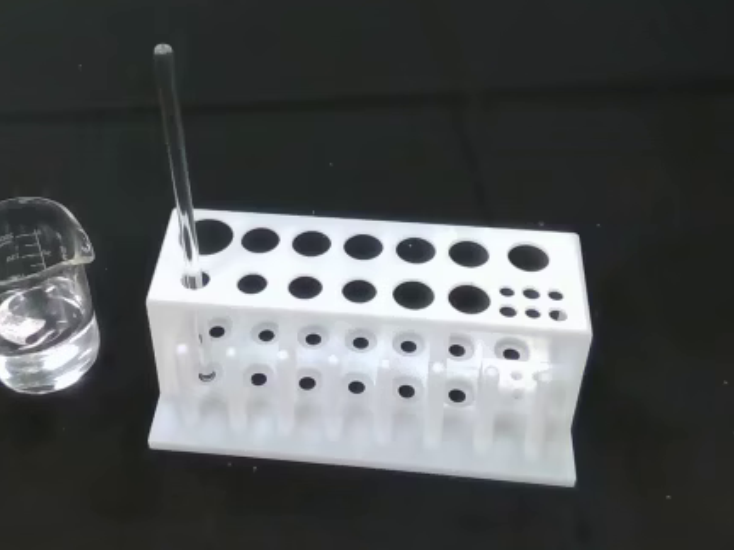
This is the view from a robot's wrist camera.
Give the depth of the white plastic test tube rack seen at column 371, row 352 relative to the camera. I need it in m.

0.542 metres.

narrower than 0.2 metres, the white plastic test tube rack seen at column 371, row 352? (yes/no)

Yes.

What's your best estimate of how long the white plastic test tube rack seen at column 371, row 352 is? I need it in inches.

8.9 inches.

